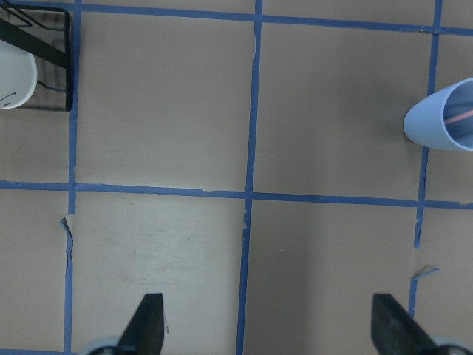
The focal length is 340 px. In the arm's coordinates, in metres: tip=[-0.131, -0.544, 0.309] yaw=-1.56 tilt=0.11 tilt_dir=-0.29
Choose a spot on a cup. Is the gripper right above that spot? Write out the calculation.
Cup: at (439, 122)
Where the gripper would land: (242, 218)
Offset right in the picture ≈ 0.215 m
Offset up in the picture ≈ 0.112 m
Picture right, in the arm's axes = (cos(yaw), sin(yaw)) = (cos(-1.56), sin(-1.56)) = (0.011, -1.000)
Picture up, in the arm's axes = (-sin(yaw), cos(yaw)) = (1.000, 0.011)
Move = offset right · picture right + offset up · picture up = 0.215 · (0.011, -1.000) + 0.112 · (1.000, 0.011) = (0.114, -0.214) m
New position = tip + move = (-0.131, -0.544) + (0.114, -0.214) = (-0.017, -0.758) m
Distance to move = √(0.114² + (-0.214)²) = 0.242 m
Lined up (within 0.02 m)? 0.242 ≥ 0.02, so no
